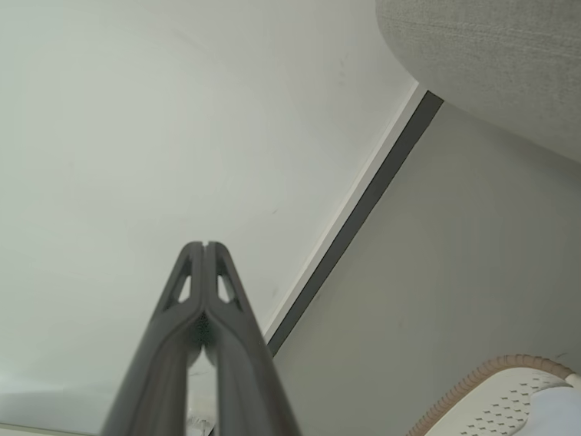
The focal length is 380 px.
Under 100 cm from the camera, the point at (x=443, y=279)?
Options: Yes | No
Yes
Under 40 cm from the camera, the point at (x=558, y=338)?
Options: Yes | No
No
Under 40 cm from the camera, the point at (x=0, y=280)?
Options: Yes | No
No
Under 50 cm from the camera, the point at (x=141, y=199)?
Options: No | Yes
No
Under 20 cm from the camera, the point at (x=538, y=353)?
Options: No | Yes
No
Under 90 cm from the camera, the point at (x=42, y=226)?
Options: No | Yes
Yes
